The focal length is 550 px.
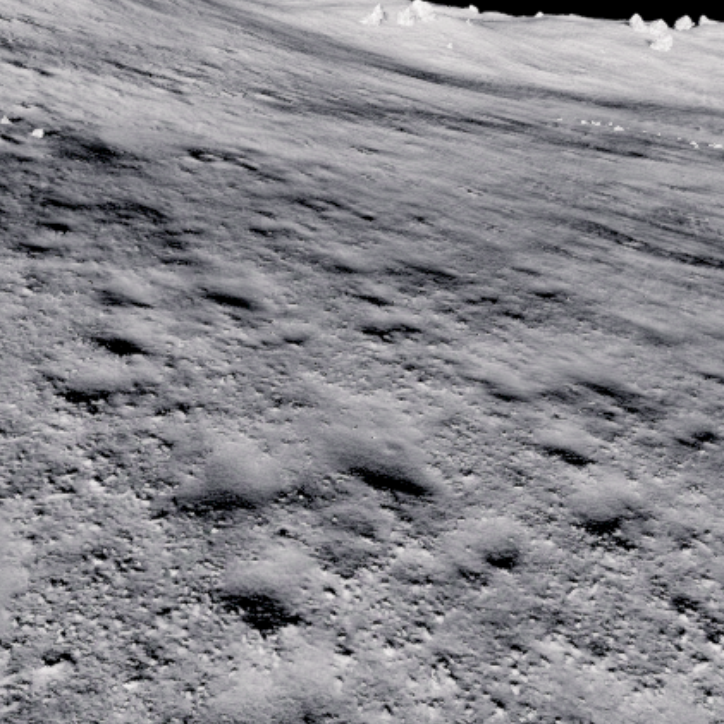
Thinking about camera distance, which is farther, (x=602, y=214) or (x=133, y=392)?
(x=602, y=214)

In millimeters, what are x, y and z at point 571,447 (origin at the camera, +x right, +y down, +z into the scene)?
(2633, 1059, 6935)

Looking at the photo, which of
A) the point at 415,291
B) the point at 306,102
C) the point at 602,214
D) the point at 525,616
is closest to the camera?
the point at 525,616

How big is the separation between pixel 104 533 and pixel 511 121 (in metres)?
30.8

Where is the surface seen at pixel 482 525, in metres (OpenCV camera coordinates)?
(1.23, 1.64, 5.68)

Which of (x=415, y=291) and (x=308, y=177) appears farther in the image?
(x=308, y=177)

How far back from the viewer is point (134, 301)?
8.15 m

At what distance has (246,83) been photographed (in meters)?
25.3

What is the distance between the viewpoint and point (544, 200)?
1672 cm

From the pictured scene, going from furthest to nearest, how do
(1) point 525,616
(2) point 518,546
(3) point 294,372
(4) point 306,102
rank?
(4) point 306,102 > (3) point 294,372 > (2) point 518,546 > (1) point 525,616

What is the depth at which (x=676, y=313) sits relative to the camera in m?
11.0

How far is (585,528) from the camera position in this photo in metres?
5.86

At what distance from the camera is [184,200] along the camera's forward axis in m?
11.9

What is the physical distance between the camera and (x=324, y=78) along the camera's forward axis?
3070 cm

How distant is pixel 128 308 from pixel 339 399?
11.4 ft

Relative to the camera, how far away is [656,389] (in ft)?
27.7

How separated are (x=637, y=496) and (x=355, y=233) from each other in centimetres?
779

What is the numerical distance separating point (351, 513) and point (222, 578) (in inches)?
53.9

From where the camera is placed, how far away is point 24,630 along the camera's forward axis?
13.6 feet

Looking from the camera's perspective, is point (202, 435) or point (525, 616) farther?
point (202, 435)

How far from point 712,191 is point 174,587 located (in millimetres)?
25136

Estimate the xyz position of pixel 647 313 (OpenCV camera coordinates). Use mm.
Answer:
(5649, -975, 10790)

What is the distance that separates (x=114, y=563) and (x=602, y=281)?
10.8 metres
